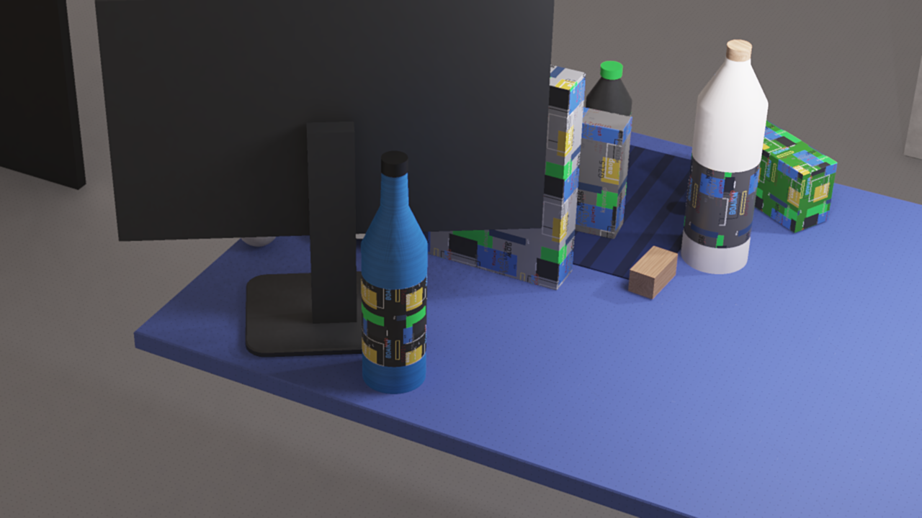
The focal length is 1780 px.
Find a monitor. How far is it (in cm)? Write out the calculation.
Position in the image: (319, 131)
Opposite edges: (112, 178), (544, 178)
Size in pixels = 544 − 112 = 432 px
True size ≈ 51.2 cm
Depth = focal length × true size / size in pixels = 1780 × 51.2 / 432 = 211.0 cm
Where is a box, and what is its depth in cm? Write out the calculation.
Position in the image: (794, 180)
Opposite edges: (789, 229), (801, 141)
Size in pixels = √((801 − 789)² + (229 − 141)²) = 89 px
True size ≈ 12.2 cm
Depth = focal length × true size / size in pixels = 1780 × 12.2 / 89 = 244.0 cm
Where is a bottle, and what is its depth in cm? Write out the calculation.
Position in the image: (394, 288)
Opposite edges: (361, 272), (426, 272)
Size in pixels = 426 − 361 = 65 px
True size ≈ 7.5 cm
Depth = focal length × true size / size in pixels = 1780 × 7.5 / 65 = 205.4 cm
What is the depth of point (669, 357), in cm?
217.2
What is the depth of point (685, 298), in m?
2.277
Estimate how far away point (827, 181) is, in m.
2.397
